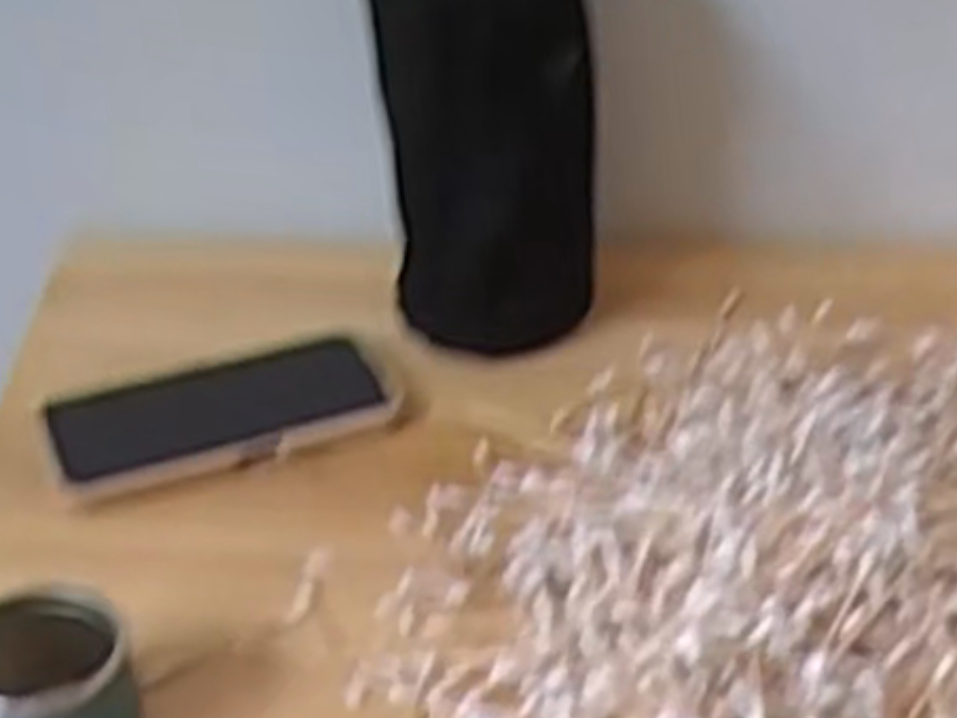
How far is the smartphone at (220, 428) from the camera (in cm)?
74.3
